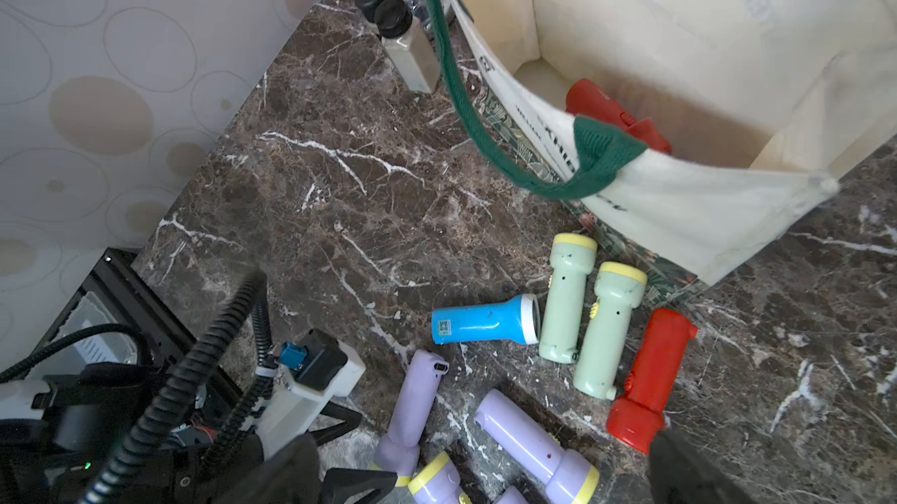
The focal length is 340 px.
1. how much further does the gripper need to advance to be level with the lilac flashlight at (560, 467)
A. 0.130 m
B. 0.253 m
A
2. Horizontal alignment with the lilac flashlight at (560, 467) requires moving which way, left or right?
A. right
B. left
A
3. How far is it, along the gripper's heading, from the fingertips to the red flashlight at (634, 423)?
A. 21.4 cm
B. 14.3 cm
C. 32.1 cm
B
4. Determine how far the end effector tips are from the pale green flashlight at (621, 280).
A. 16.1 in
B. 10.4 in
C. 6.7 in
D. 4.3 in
B
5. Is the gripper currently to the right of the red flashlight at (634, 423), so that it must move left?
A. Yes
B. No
B
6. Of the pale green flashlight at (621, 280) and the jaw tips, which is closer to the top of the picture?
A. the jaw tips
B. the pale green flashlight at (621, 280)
B
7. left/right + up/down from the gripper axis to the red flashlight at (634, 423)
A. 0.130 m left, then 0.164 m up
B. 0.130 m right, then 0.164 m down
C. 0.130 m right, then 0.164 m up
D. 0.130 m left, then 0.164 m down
B
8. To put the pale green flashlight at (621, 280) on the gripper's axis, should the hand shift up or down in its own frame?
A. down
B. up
A
